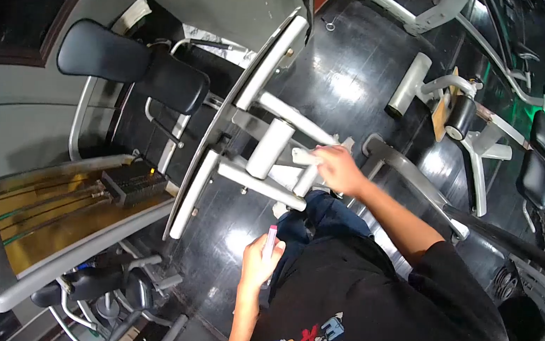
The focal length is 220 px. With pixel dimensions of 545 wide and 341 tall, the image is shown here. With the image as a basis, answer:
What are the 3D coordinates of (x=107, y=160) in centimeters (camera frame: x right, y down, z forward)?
(-113.9, -9.6, 117.0)

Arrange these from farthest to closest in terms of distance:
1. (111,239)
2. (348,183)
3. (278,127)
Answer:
(111,239), (278,127), (348,183)

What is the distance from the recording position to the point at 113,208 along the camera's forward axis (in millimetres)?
900

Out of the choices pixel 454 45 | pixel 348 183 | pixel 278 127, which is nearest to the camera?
pixel 348 183

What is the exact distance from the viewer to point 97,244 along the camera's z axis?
0.675 metres

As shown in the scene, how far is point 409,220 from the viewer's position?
1.101ft

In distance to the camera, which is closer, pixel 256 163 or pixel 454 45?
pixel 256 163

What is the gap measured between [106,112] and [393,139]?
209.7cm

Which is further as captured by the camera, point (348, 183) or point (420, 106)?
point (420, 106)

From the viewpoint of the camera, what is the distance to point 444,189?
119.8 centimetres

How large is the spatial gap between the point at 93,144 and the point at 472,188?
115.21 inches

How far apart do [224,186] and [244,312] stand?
3.598 ft

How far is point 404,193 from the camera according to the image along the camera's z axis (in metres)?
1.141

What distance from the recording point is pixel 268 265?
0.409 m

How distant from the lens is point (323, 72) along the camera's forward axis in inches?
47.58

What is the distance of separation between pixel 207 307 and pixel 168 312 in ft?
1.634

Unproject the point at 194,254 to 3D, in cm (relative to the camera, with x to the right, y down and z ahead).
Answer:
(-61.2, 63.6, 150.8)

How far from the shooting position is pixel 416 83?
104.0 cm

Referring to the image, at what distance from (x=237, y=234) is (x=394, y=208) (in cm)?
121.9

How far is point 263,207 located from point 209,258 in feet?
1.998

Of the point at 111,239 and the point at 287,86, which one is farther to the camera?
the point at 287,86

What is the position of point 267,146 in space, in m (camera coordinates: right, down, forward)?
(-0.012, -0.057, 0.509)

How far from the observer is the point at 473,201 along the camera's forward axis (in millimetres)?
1070
